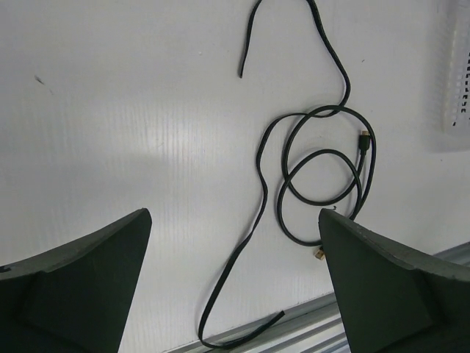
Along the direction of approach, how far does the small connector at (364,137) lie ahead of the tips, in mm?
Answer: 208
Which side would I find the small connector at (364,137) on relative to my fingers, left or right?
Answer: right
